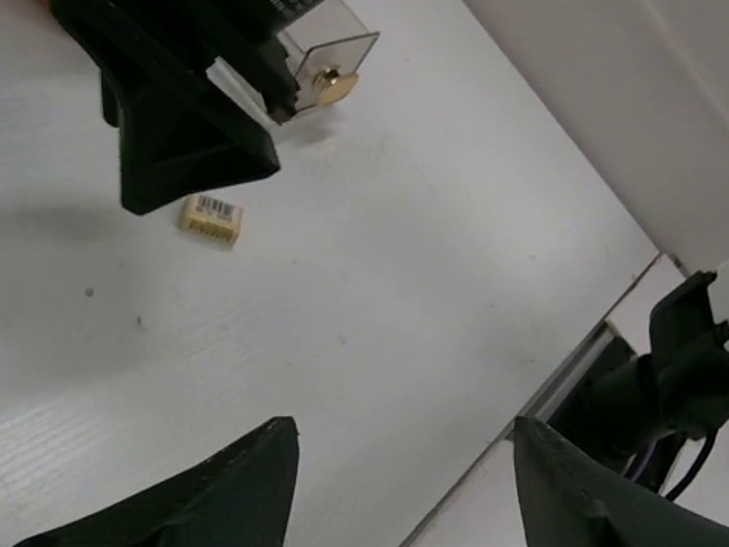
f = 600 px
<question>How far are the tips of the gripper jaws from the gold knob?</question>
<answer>0.369 metres.</answer>
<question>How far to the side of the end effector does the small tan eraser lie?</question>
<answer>0.118 metres to the left.</answer>
